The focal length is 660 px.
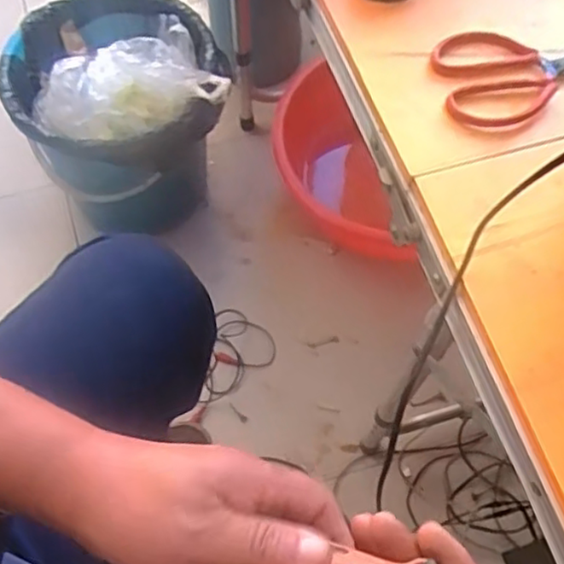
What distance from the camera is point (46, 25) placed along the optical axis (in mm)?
971

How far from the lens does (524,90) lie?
18.12 inches

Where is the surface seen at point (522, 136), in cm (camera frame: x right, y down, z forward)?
(15.4, -9.0, 44.5)

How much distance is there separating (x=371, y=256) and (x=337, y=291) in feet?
0.25

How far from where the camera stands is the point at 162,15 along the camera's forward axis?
3.060 feet

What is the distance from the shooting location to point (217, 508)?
273mm

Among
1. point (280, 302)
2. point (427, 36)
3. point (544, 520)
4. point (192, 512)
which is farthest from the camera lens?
point (280, 302)

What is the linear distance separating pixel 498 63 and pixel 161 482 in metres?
0.36

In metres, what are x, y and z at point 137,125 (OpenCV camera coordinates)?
(-0.197, -0.205, 0.911)

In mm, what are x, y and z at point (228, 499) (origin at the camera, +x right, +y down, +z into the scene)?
(-24, 97, 279)

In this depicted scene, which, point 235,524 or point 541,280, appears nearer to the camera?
point 235,524

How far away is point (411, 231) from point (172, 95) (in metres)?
0.55

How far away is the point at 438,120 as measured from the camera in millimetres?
459

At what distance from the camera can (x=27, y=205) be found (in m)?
1.08

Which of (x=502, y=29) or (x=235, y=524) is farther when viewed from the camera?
(x=502, y=29)

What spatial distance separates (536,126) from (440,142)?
2.40 inches

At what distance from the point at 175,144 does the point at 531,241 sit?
1.839 ft

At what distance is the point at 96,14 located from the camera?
96.5 cm

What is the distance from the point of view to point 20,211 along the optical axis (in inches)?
42.67

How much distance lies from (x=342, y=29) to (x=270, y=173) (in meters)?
0.68

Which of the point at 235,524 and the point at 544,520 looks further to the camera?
the point at 544,520

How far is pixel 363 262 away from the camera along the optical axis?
1021 mm

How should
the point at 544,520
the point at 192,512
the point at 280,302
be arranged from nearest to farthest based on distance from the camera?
the point at 192,512 < the point at 544,520 < the point at 280,302
